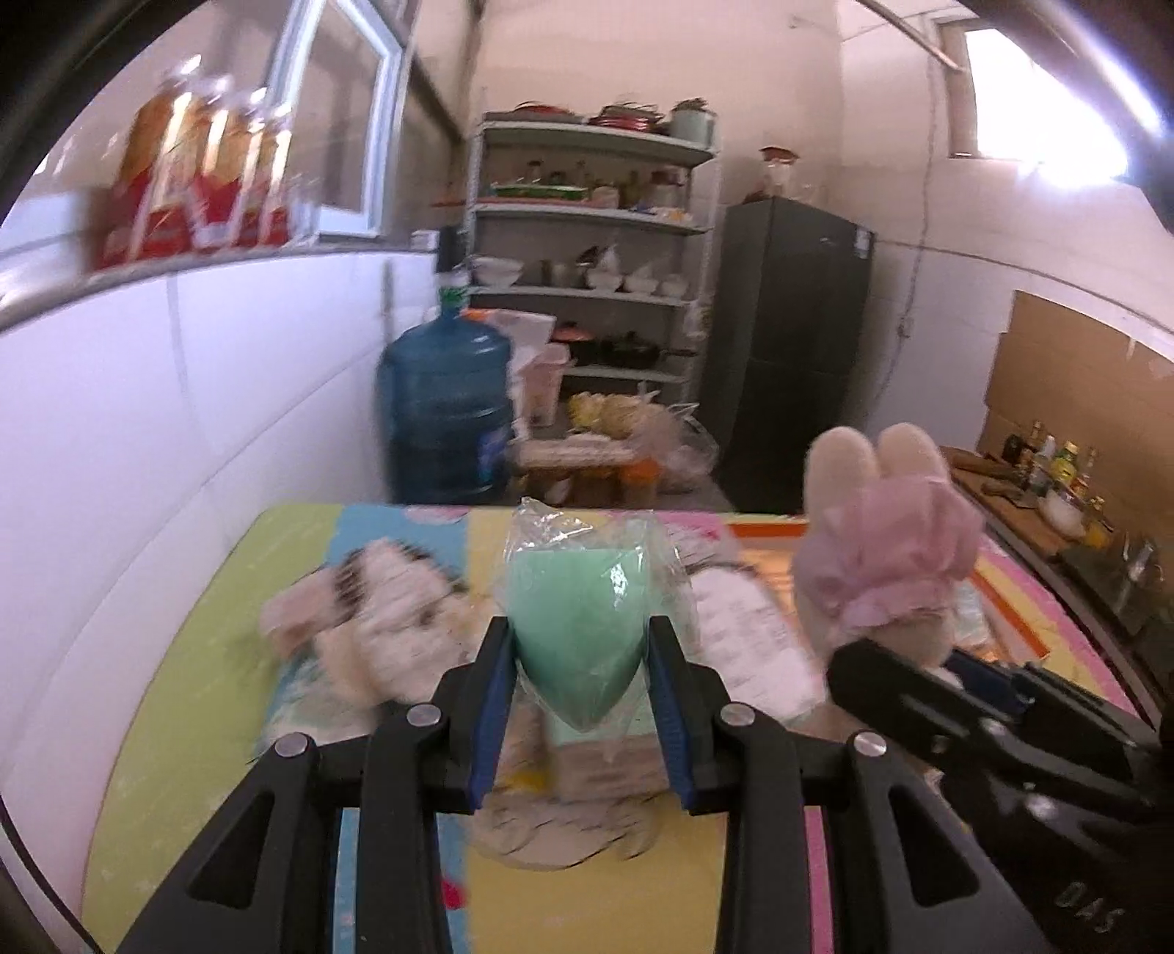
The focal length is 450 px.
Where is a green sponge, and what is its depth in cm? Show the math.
Position in the image: (577, 607)
Edges: (516, 640), (643, 640)
Span in pixels = 643 - 516 = 127 px
Physical span ≈ 3.3 cm
Distance from the camera = focal length × physical span / span in pixels = 450 × 3.3 / 127 = 11.7 cm
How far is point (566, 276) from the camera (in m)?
1.74
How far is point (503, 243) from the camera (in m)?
1.80
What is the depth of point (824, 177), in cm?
172.7
